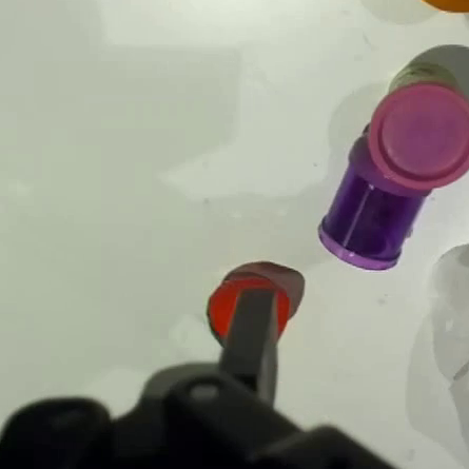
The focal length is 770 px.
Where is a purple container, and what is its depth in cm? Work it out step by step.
Location: (372, 213)
Opposite edges: (337, 190), (412, 222)
Apparent span = sqrt((412 - 337)^2 + (222 - 190)^2) = 82 px
Actual span ≈ 4.2 cm
Depth = focal length * actual span / apparent span = 770 * 4.2 / 82 = 39.4 cm
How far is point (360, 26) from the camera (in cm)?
38.1
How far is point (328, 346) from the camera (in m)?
0.475
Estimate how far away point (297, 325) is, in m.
0.469
